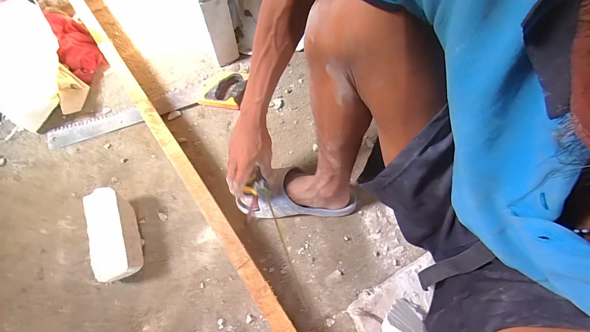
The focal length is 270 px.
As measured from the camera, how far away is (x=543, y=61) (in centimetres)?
15.0

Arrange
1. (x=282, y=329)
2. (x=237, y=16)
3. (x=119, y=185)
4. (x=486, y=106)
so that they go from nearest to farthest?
(x=486, y=106) → (x=282, y=329) → (x=119, y=185) → (x=237, y=16)

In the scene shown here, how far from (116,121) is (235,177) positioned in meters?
0.473

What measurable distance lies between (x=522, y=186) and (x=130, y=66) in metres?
0.994

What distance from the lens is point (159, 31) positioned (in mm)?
807

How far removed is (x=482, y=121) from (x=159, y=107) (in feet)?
2.583

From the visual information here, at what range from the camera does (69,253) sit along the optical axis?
23.87 inches

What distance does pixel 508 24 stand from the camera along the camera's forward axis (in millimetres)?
158

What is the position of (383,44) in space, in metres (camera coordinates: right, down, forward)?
(0.079, -0.108, 0.245)

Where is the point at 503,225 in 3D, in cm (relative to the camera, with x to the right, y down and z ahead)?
(17.9, 5.1, 23.5)

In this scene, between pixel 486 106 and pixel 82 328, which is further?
pixel 82 328

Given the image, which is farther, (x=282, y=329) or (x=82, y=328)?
(x=82, y=328)

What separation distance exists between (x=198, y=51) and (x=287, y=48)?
54.4 centimetres

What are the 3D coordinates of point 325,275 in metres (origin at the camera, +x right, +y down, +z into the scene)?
(0.065, 0.233, 0.586)

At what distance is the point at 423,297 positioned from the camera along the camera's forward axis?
1.603ft

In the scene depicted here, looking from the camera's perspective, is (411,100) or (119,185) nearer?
(411,100)

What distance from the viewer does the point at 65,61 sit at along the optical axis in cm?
78.5

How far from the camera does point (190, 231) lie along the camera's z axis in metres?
0.625

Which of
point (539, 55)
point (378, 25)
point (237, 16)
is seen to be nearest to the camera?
point (539, 55)

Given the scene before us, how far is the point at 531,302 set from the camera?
0.274 metres

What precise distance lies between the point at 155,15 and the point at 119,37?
9.46 inches

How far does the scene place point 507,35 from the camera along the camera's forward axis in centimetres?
16.0

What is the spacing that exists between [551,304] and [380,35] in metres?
0.300
